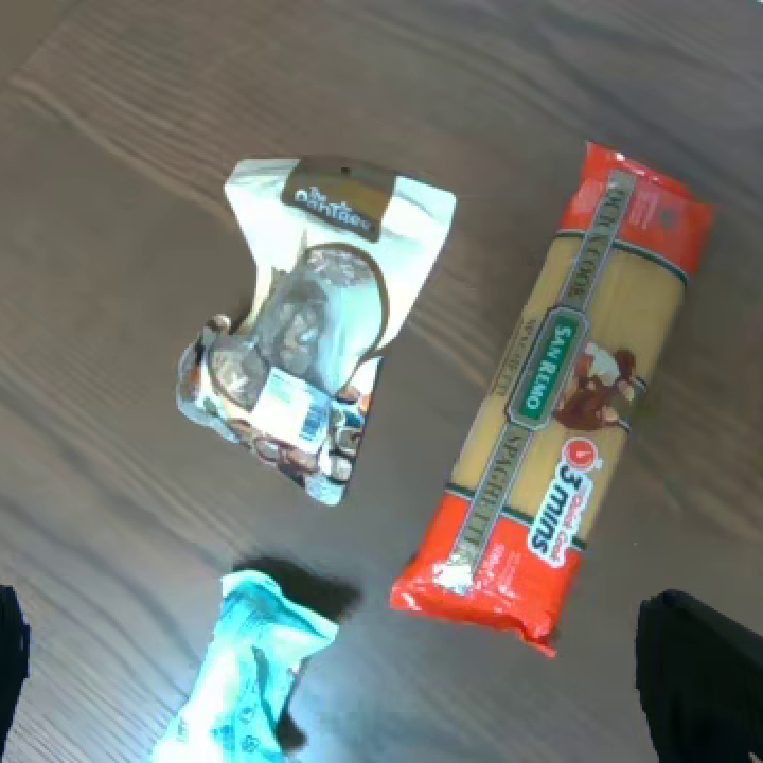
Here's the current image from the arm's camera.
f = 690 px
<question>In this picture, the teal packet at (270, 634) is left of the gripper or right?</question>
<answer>The teal packet at (270, 634) lies to the gripper's left.</answer>
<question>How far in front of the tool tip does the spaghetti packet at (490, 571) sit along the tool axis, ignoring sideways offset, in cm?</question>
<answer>The approach depth from the fingertips to the spaghetti packet at (490, 571) is about 23.3 centimetres.</answer>
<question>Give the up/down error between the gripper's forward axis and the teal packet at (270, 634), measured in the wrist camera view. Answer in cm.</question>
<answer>In the wrist camera image, the vertical offset of the teal packet at (270, 634) from the gripper's pointing line is 21.9 centimetres down.</answer>
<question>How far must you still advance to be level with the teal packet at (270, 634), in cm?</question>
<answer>Measured along the approach axis, the fingertips are short of the teal packet at (270, 634) by 20.8 centimetres.</answer>
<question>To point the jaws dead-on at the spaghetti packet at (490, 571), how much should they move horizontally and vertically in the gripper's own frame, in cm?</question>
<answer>The alignment correction needed for the spaghetti packet at (490, 571) in the gripper frame is 9.2 centimetres to the right and 19.5 centimetres down.</answer>
